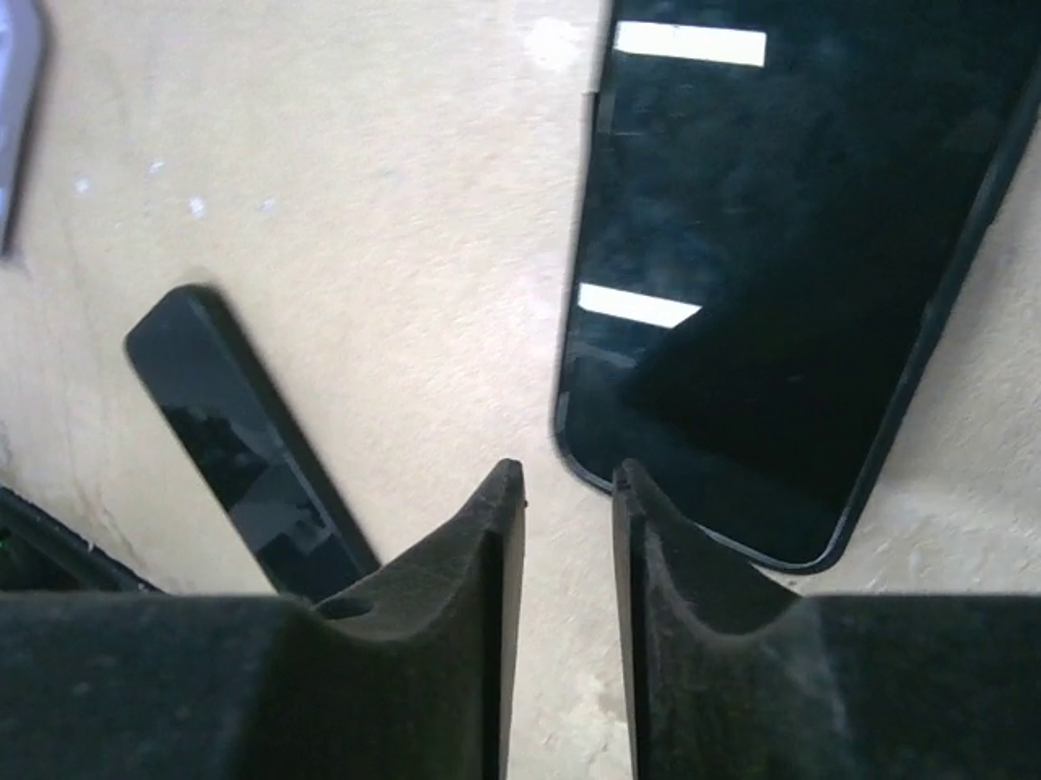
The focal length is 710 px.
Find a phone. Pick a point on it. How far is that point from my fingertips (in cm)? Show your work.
Where the fingertips would meet: at (568, 474), depth ≈ 15.0 cm
Phone: at (814, 122), depth ≈ 12.2 cm
Forward = object depth - fingertip depth = 12.2 - 15.0 = -2.8 cm
Right of the fingertips ≈ 4.3 cm
Down from the fingertips ≈ -6.4 cm
Total distance = √(forward² + right² + down²) = √((-2.8)² + 4.3² + (-6.4)²) = 8.2 cm
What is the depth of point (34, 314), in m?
0.333
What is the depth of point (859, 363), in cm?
13.4
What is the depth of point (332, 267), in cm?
21.3
